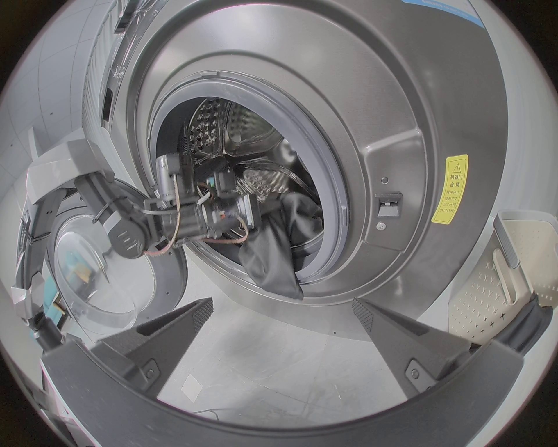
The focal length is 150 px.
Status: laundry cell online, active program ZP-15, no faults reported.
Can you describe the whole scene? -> A front-loading washing machine with a grey body stands with its round door open to the left, and dark fabric hangs out of its metal drum. A black and grey robot arm reaches in from the left, while two dark gripper fingers show at the bottom of the view. A beige basket with holes sits on the right, near a yellow warning label on the machine.
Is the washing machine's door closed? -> No, it's open.
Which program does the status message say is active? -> The active program is ZP-15.
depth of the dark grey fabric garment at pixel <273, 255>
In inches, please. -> 10 inches.
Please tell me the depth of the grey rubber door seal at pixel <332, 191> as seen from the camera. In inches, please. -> 4 inches.
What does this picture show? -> A robot arm is reaching into the open drum of a front-loading washing machine, where a piece of dark cloth hangs over the rim.
